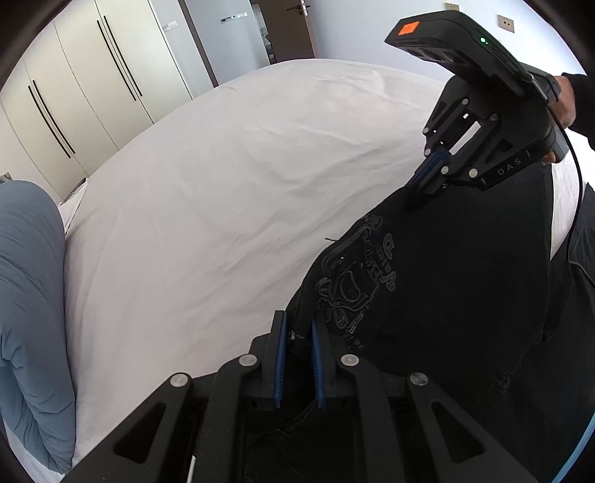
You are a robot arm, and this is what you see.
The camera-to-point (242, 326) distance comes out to 0.23 m.
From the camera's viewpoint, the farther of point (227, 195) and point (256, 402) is point (227, 195).
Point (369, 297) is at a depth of 0.16 m.
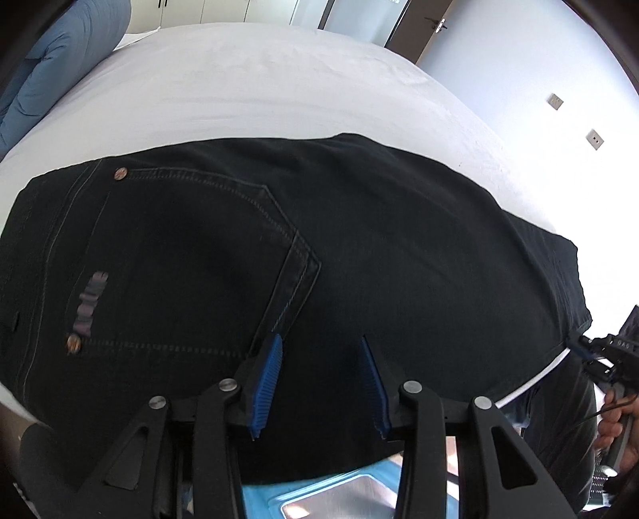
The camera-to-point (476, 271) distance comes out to 0.19 m.
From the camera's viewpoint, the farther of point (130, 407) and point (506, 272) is point (506, 272).
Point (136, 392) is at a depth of 0.09 m.
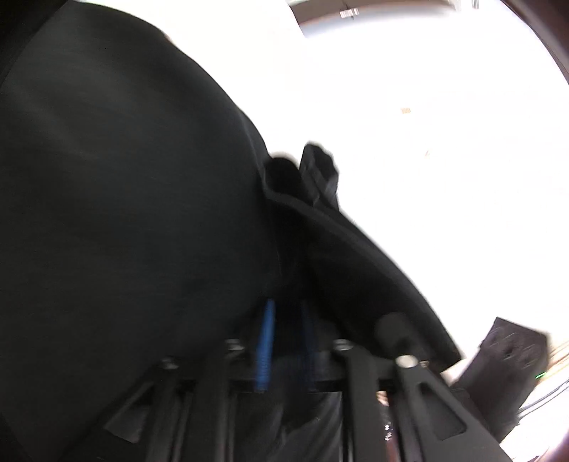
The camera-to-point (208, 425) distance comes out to 0.04 m.
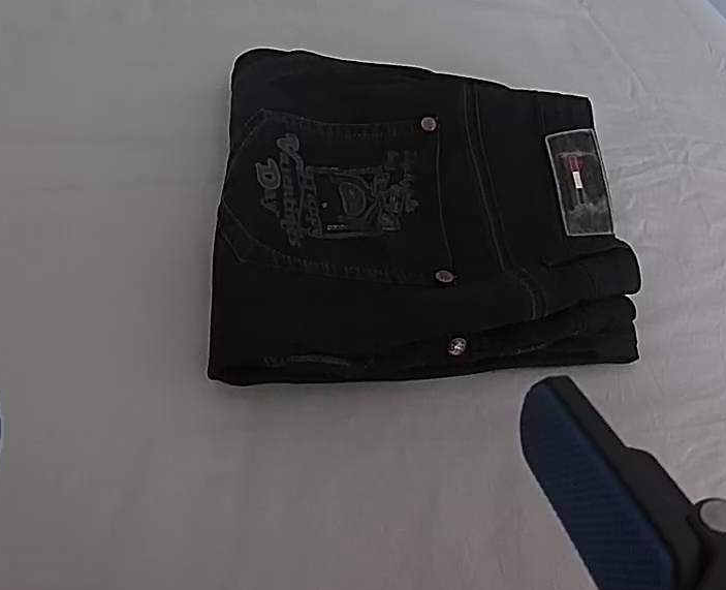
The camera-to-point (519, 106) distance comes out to 0.43 m.
